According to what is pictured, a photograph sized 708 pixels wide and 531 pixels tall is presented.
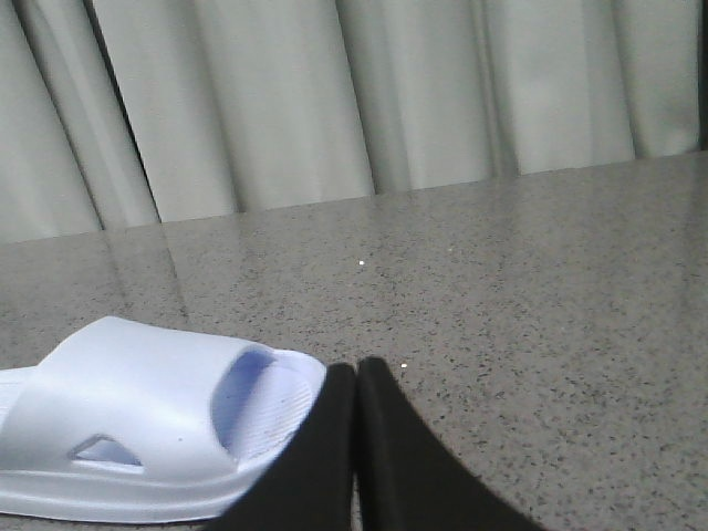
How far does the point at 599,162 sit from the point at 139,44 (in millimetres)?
511

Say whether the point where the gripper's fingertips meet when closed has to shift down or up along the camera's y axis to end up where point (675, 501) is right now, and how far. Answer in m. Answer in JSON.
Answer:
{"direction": "down", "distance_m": 0.057}

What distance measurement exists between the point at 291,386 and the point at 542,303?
0.169 meters

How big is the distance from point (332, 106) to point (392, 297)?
0.967 ft

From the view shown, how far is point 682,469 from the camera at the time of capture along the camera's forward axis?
0.208 metres

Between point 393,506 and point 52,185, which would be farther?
point 52,185

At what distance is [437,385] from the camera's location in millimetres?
280

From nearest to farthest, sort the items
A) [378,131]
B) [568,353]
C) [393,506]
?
[393,506], [568,353], [378,131]

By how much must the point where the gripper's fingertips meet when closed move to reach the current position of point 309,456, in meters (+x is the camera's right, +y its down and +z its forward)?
(-0.008, -0.003, -0.040)

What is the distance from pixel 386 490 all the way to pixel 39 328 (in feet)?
1.472

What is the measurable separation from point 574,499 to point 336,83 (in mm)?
488

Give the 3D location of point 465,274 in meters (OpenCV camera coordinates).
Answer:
(0.078, 0.015, 0.396)

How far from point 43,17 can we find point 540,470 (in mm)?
655

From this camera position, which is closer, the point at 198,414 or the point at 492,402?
the point at 198,414

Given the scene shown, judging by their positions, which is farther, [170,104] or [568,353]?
[170,104]

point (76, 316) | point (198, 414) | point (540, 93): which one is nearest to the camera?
point (198, 414)

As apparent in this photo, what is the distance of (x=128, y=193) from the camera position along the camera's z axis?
0.645 m

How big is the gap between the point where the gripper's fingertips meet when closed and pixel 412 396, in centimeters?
16.4

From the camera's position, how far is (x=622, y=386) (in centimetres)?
25.7

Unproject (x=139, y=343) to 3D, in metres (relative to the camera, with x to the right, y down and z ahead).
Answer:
(-0.104, 0.043, 0.259)

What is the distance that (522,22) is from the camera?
1.841 ft

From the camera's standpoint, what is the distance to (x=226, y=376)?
24.3cm

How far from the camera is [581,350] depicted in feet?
0.947

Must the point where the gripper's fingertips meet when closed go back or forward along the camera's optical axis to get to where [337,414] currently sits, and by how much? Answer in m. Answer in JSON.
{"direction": "back", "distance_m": 0.028}

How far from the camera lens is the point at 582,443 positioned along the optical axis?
0.229 m

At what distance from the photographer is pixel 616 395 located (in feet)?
0.827

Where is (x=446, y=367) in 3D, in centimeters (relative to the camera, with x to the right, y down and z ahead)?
(4.8, 6.2, 29.3)
